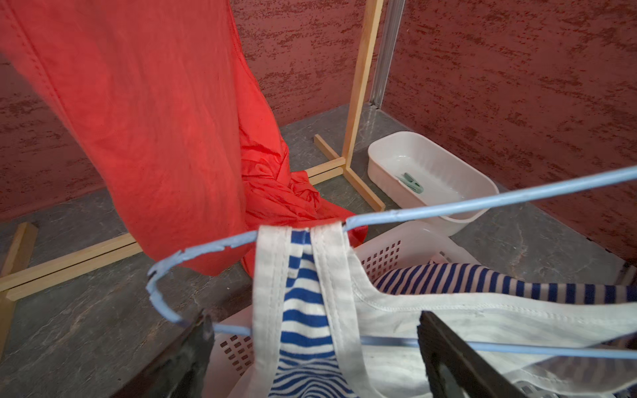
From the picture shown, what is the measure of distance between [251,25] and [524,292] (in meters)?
0.59

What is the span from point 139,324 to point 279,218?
0.24 m

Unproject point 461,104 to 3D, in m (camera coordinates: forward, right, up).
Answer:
(0.608, 0.396, 0.237)

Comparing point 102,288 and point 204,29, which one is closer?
point 204,29

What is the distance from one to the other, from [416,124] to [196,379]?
0.82 m

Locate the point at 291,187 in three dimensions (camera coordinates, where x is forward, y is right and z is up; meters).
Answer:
(0.435, -0.049, 0.017)

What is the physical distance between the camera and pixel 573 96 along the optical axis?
43.3 cm

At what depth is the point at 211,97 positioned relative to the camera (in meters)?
0.22

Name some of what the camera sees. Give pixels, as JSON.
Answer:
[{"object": "clamped hanger", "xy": [449, 210]}]

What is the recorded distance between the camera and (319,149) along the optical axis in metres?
0.60

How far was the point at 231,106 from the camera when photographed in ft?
0.95

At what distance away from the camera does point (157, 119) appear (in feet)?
0.41

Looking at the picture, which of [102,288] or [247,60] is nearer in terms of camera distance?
[102,288]

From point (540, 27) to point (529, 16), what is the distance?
0.094 feet

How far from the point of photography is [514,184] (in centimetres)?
57.0

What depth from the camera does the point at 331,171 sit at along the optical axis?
0.51m

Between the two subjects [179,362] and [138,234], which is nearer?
[179,362]

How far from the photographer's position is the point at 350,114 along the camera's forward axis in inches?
17.18
